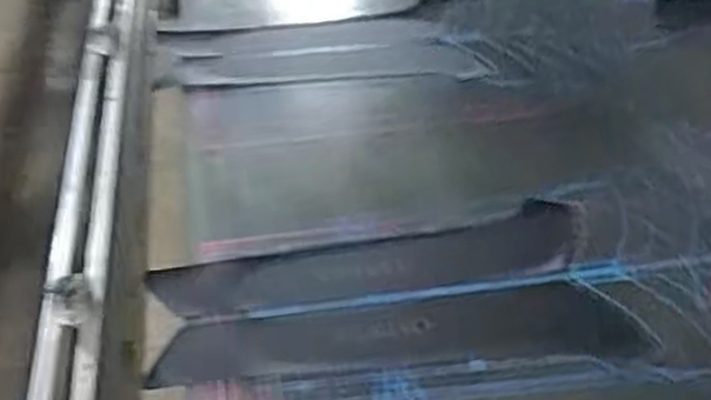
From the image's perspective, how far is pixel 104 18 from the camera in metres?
1.18

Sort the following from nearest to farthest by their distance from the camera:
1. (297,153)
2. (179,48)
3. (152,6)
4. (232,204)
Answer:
(232,204), (297,153), (179,48), (152,6)

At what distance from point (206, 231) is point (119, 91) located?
28.4 centimetres

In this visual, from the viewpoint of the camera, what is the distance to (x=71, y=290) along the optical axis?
0.76 metres

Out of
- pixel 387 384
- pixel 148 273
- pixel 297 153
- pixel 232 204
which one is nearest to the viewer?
pixel 387 384

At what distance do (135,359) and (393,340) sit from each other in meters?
0.23

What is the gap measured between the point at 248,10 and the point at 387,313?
691 mm

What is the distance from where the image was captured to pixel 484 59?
3.840 ft

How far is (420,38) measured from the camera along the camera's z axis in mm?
1223

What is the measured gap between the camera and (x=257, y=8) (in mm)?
1326

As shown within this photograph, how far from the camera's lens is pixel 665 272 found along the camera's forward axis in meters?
0.85

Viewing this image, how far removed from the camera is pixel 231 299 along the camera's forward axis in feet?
2.70

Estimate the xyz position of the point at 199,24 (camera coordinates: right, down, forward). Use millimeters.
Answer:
(-240, -271, 1297)

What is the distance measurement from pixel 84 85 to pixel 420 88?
435 millimetres

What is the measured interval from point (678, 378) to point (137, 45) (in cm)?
81.8

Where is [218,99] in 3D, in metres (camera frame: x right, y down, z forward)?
(-0.181, -0.133, 1.118)

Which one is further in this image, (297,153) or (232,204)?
(297,153)

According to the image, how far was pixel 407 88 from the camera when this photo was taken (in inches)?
44.31

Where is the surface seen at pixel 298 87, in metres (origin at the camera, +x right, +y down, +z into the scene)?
(-0.077, -0.152, 1.139)

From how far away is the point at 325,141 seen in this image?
104.7 centimetres

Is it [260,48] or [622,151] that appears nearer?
[622,151]

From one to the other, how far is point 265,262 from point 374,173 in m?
0.19

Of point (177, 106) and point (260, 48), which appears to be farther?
point (260, 48)
